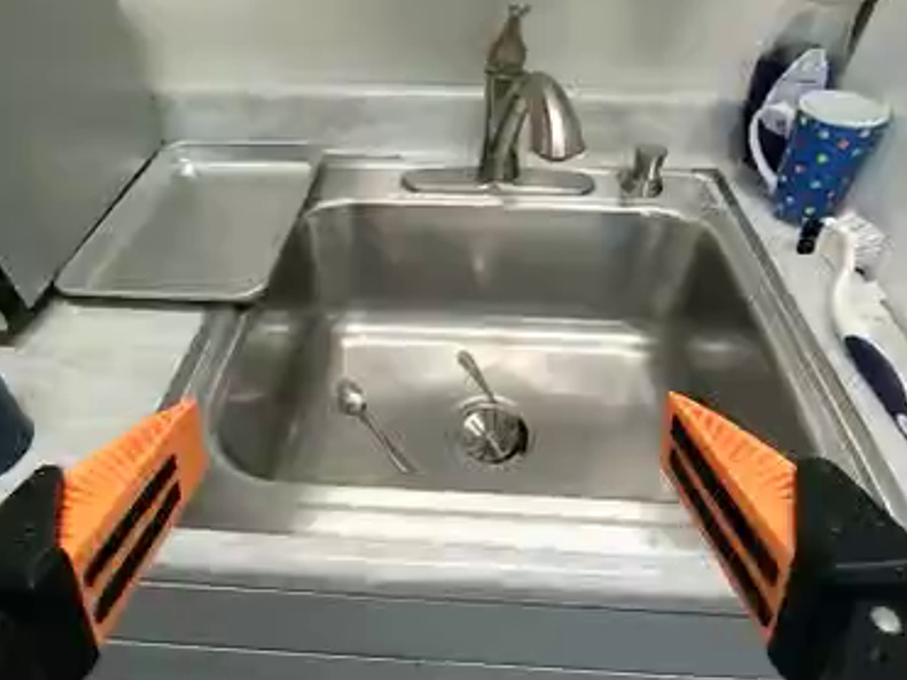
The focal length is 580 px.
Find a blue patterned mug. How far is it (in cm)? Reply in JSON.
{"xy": [837, 125], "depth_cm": 62.8}
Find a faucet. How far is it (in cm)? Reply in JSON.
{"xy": [539, 106], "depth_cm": 54.5}
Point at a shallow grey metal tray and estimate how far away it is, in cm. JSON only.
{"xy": [196, 231], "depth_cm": 72.8}
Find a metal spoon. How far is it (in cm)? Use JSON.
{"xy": [348, 395], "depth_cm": 79.1}
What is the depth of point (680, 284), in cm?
77.4
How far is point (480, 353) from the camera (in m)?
0.850
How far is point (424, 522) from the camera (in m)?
0.460
